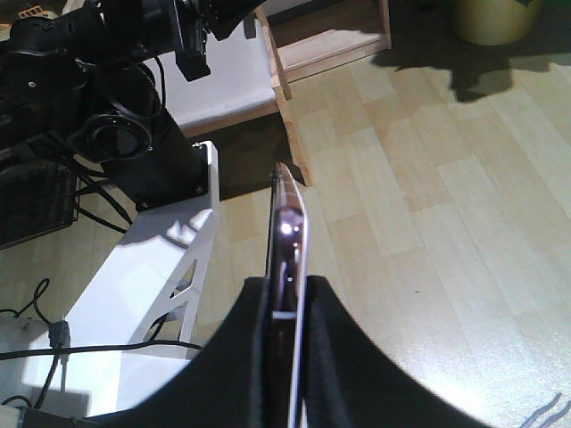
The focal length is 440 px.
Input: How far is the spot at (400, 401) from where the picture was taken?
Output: About 6.4 centimeters from the camera.
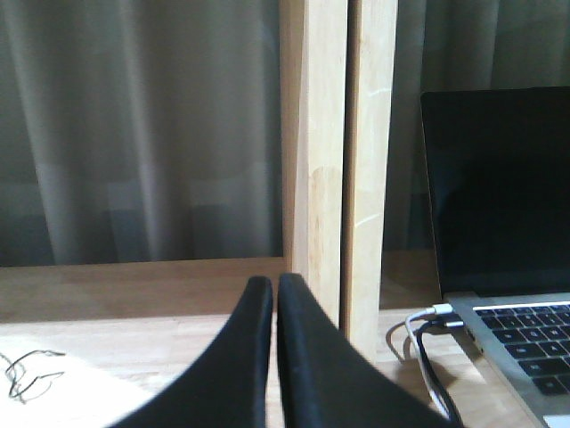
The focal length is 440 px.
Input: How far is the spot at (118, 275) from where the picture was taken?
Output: About 53.7 centimeters from the camera.
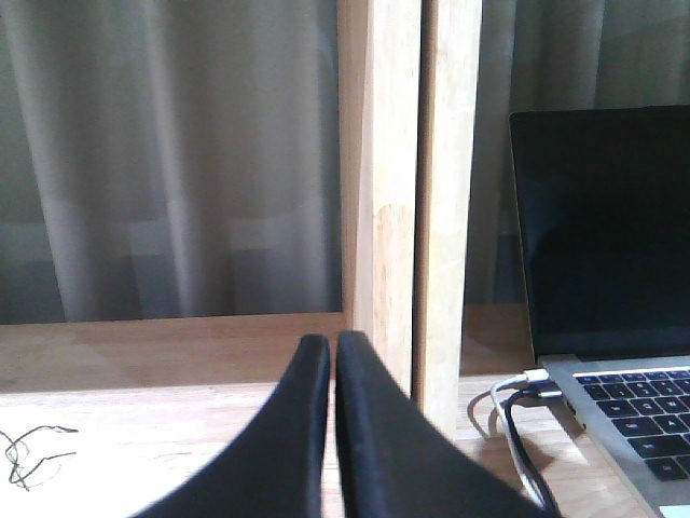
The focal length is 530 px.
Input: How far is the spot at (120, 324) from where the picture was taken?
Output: About 55.9 centimeters from the camera.
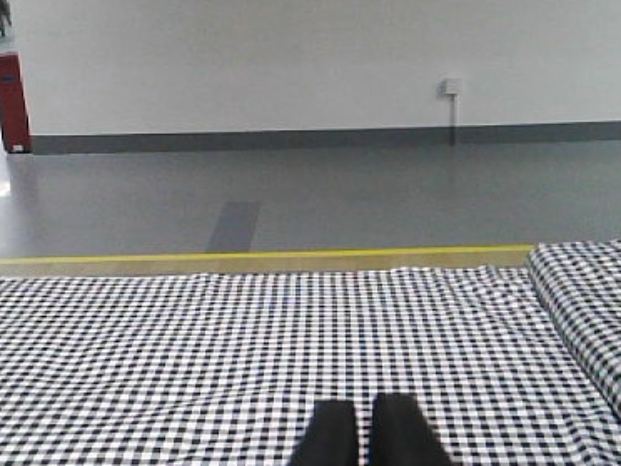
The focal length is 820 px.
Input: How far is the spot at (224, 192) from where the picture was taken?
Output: About 387.5 centimeters from the camera.
